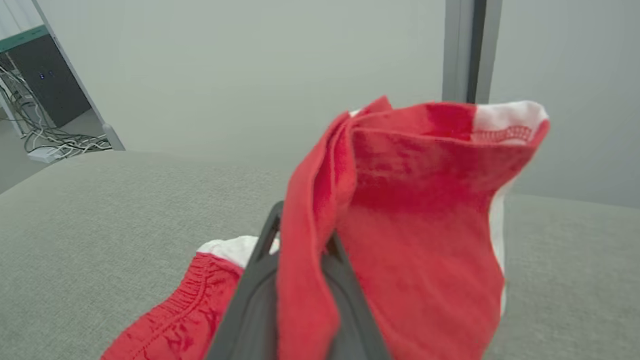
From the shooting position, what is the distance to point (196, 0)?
619 millimetres

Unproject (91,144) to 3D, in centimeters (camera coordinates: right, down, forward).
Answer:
(-112.4, -17.8, 156.2)

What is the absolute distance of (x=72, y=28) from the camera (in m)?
0.83

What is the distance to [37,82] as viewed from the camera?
161.2cm

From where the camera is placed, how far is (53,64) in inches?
69.88

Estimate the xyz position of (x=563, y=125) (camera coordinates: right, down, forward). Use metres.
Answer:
(0.347, -0.077, 0.486)

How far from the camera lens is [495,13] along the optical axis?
17.48 inches

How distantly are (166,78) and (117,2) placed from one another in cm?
18.1

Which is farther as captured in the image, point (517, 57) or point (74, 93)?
point (74, 93)

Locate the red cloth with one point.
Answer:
(405, 224)

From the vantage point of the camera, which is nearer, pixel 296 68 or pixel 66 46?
pixel 296 68

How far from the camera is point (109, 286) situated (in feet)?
0.83

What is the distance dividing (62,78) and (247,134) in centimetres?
176.0

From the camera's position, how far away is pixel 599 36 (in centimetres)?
41.0

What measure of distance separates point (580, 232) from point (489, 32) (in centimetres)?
32.1

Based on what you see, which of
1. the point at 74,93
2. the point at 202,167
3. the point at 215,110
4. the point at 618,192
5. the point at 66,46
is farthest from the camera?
the point at 74,93

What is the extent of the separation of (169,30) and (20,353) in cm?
65.8

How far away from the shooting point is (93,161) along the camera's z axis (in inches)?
19.94
